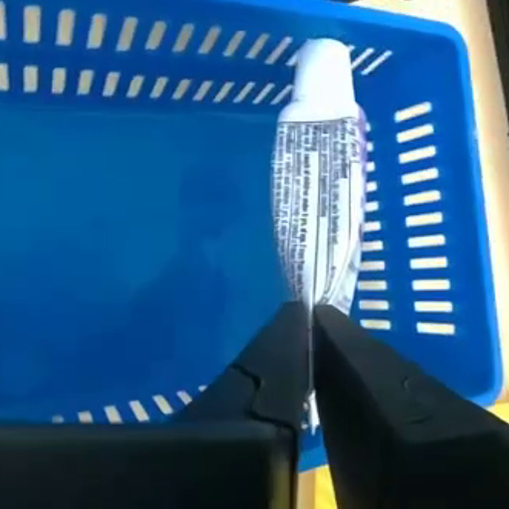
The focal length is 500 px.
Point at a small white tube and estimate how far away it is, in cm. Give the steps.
Position in the image: (317, 188)
Opposite edges: (273, 172), (365, 177)
Apparent size = sqrt((365 - 273)**2 + (177 - 172)**2) = 92 px
Physical size ~ 2.2 cm
Distance = focal length * physical size / apparent size = 500 * 2.2 / 92 = 12.0 cm
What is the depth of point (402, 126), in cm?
15.6
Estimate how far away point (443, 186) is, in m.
0.148
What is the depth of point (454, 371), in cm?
14.8
